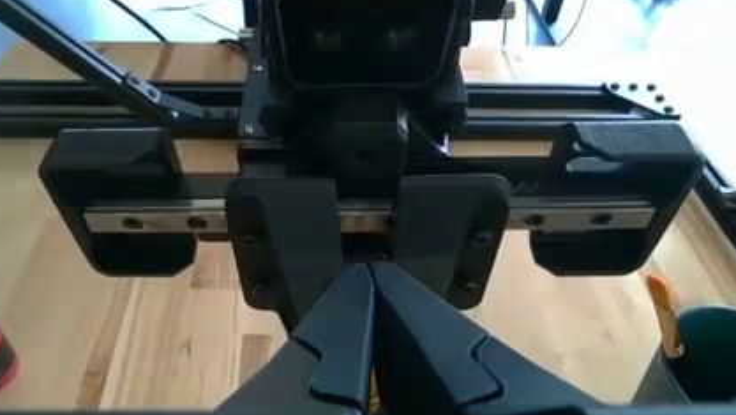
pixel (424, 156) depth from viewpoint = 16.9 cm
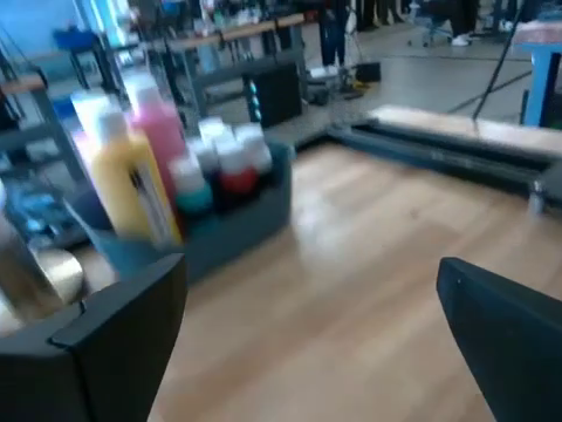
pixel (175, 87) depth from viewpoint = 378.4 cm
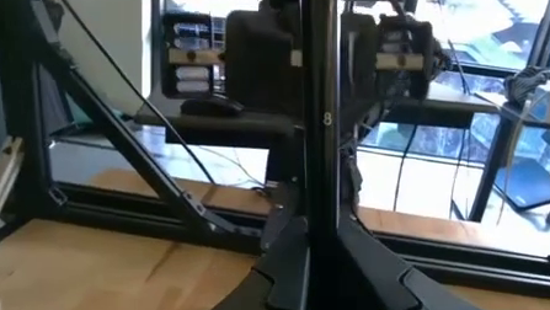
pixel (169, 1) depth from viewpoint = 337.2 cm
